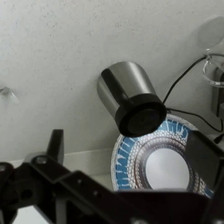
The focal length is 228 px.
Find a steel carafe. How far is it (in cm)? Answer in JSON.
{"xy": [129, 90], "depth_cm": 57.7}
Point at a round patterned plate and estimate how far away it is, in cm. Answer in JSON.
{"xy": [166, 168], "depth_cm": 82.0}
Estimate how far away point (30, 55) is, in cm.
57.6
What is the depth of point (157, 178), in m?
0.80
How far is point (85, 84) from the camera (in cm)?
68.2
